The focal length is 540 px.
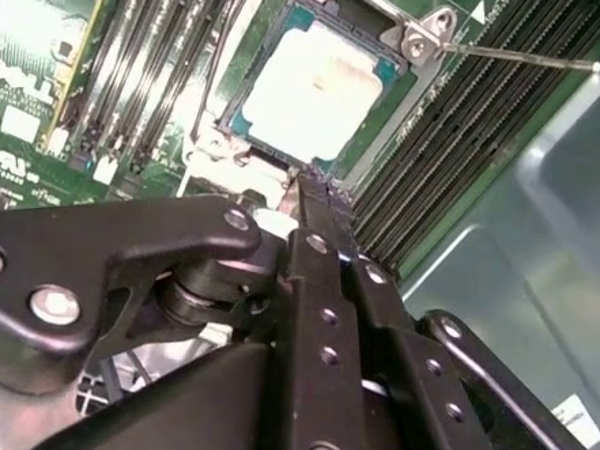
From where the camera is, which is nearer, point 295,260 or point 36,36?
point 295,260

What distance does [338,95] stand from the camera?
20.7cm

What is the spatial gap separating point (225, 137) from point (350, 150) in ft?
0.170

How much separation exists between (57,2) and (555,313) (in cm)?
20.3

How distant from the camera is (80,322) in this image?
68 mm

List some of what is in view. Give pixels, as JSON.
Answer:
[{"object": "thin lever", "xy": [523, 56]}]

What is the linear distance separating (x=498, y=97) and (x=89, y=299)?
191 millimetres

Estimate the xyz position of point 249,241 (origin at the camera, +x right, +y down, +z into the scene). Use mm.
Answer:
(-10, 3, 110)

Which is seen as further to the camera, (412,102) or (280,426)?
(412,102)

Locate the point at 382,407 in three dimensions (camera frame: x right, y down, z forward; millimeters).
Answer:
(14, 30, 89)

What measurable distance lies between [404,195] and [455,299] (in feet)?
0.163

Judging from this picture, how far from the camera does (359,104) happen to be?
0.209m

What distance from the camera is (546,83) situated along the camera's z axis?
0.216 m

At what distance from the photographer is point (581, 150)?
0.213 metres

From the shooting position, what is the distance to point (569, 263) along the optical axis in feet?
0.625

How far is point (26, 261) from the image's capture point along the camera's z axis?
0.071 metres

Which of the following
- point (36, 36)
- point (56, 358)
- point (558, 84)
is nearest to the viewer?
point (56, 358)

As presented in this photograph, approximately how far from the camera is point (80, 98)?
0.202m
